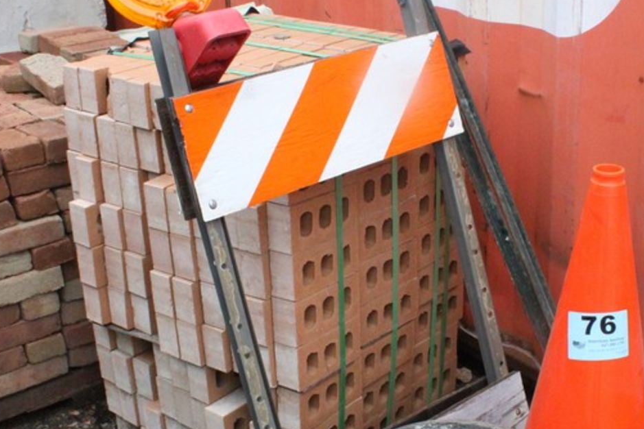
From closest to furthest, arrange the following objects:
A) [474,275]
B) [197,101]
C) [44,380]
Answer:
1. [197,101]
2. [474,275]
3. [44,380]

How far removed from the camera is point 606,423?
9.19 ft

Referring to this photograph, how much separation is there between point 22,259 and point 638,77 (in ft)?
8.16

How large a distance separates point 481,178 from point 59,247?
185 cm

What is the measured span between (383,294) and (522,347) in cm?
86

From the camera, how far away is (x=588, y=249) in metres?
2.75

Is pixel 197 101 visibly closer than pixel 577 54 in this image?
Yes

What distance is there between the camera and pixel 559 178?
3.73 meters

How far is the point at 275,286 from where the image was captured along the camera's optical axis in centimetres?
326

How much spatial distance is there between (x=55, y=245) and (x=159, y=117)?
5.94 ft

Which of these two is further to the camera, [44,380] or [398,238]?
[44,380]

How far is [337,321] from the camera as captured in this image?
338 cm

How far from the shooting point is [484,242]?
13.7 ft

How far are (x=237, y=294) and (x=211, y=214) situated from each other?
26 centimetres

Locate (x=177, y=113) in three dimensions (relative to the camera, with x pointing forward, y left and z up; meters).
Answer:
(2.59, 0.36, 0.25)

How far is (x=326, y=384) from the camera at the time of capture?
11.3 feet

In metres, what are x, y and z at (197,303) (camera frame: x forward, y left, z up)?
(3.50, 0.42, -0.30)

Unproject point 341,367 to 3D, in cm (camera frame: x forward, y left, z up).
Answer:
(345, -7, -52)

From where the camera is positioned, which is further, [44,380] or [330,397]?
[44,380]

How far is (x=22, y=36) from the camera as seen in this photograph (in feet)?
17.1

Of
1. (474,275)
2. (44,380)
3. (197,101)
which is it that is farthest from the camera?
(44,380)

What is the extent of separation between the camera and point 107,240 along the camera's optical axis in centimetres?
381

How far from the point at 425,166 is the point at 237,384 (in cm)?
103
